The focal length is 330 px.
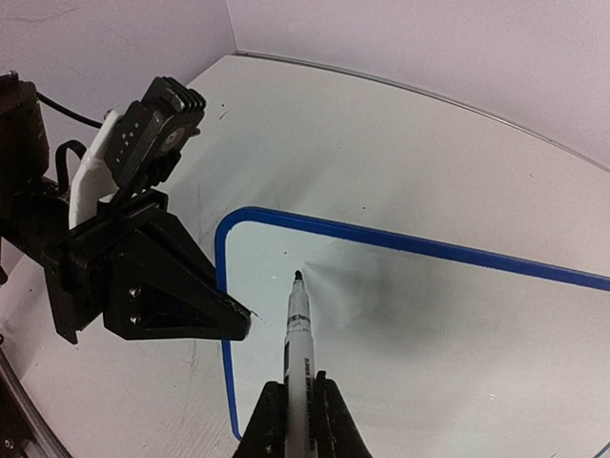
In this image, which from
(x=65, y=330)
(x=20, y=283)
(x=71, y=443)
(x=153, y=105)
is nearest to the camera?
(x=153, y=105)

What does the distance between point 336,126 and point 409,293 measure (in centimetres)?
37.8

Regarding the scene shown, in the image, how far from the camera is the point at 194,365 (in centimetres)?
30.1

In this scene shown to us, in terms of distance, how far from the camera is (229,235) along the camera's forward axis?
15.8 centimetres

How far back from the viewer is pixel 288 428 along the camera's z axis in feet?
0.224

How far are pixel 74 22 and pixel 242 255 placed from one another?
0.504 meters

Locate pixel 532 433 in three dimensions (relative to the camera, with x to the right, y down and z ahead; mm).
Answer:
(151, 132, 146)

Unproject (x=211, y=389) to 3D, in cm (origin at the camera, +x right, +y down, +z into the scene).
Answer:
(-8.5, 15.6, 28.6)

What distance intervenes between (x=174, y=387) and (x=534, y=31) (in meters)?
0.646

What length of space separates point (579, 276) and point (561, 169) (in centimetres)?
40.1

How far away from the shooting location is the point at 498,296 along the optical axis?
0.408 ft

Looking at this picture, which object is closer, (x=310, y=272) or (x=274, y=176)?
(x=310, y=272)

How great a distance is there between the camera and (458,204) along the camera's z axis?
1.218 ft

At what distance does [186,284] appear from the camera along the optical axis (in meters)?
0.159

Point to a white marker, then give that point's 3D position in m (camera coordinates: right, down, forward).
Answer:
[298, 335], at (0.000, 0.035, 0.106)

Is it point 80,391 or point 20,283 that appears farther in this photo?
point 20,283

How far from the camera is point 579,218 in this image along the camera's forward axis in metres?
0.335

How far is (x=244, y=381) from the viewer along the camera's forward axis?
0.199 m
